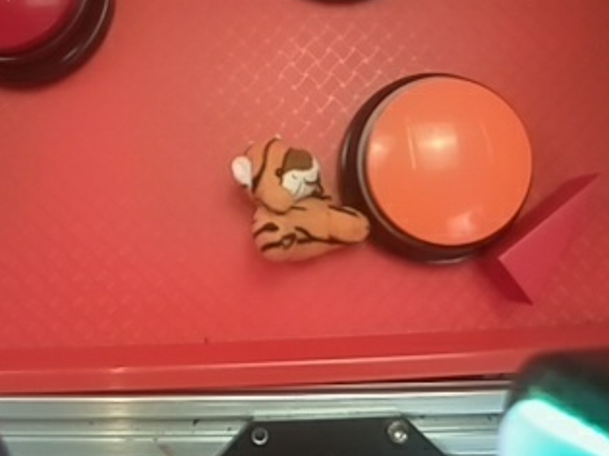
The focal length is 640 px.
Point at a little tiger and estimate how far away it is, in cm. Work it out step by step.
Position in the image: (302, 223)
Edges: (283, 144), (318, 255)
Size in the image = √((318 - 283)² + (255 - 144)²) = 116 px
True size ≈ 5.1 cm
Distance = focal length × true size / size in the image = 640 × 5.1 / 116 = 28.1 cm
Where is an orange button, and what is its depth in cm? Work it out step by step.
Position in the image: (447, 149)
Edges: (365, 134), (527, 188)
Size in the image = √((527 - 365)² + (188 - 134)²) = 171 px
True size ≈ 7.3 cm
Distance = focal length × true size / size in the image = 640 × 7.3 / 171 = 27.3 cm
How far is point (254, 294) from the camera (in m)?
0.298
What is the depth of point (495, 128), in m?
0.272
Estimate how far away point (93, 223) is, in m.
0.300
